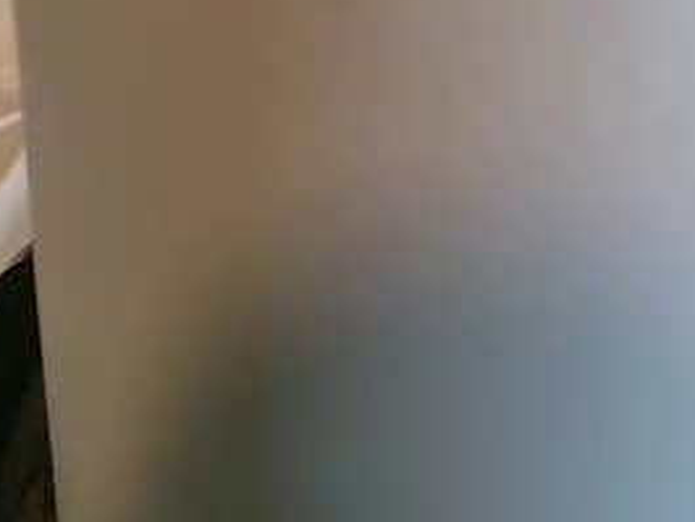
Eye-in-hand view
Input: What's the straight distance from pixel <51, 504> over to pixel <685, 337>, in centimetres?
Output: 3.6
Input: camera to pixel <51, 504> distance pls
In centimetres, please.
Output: 6.1
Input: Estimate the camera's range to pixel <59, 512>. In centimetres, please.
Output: 6.2
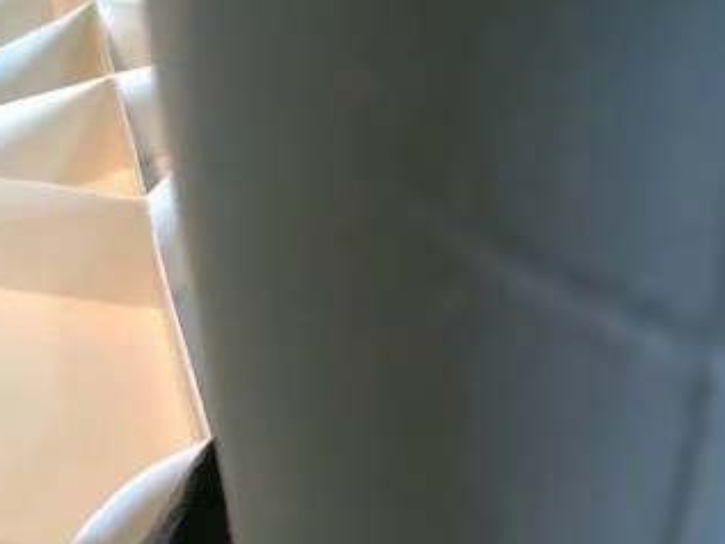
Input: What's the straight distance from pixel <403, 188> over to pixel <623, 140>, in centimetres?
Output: 1.1
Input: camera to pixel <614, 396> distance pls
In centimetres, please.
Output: 4.8
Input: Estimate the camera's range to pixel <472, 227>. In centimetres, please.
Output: 4.7
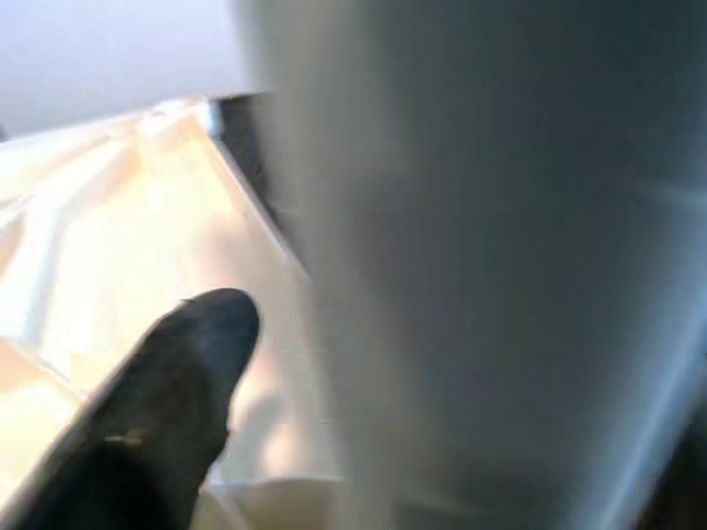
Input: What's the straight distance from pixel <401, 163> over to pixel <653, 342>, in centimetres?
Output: 5.1
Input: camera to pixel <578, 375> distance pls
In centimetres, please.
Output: 6.8
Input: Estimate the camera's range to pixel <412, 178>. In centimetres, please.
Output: 8.1
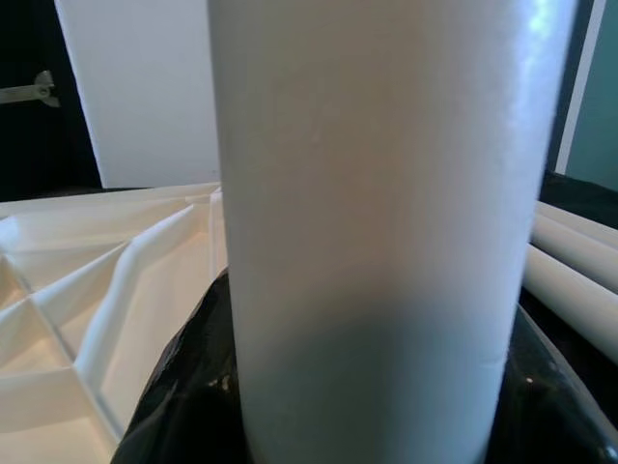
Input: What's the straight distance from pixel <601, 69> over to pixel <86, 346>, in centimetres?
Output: 92.9
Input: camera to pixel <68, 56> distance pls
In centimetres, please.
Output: 57.4
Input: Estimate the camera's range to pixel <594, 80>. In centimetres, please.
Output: 74.0
